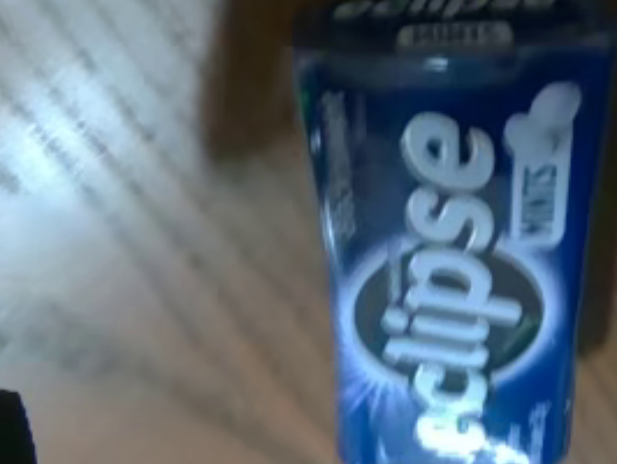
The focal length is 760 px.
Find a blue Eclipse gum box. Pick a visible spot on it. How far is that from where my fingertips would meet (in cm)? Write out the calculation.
Where the fingertips would meet: at (365, 435), depth ≈ 9.5 cm
Blue Eclipse gum box: at (455, 82), depth ≈ 8.6 cm
Forward = object depth - fingertip depth = 8.6 - 9.5 = -0.9 cm
Right of the fingertips ≈ 1.0 cm
Down from the fingertips ≈ -4.4 cm
Distance = √(forward² + right² + down²) = √((-0.9)² + 1.0² + (-4.4)²) = 4.6 cm
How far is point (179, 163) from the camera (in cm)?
11.9
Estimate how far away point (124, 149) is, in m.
0.12
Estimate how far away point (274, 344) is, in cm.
13.9
